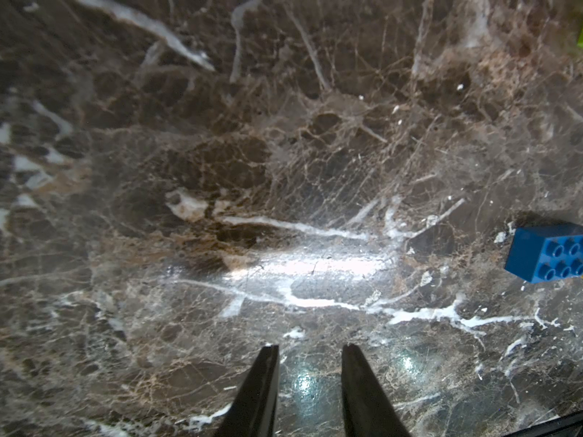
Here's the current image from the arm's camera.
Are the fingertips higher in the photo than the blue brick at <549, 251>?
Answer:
No.
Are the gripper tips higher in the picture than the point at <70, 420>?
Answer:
Yes.
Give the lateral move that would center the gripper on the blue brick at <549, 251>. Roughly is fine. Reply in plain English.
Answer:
16 cm to the right, more or less.
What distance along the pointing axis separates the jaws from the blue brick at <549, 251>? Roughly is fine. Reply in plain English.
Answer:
Roughly 7 cm.
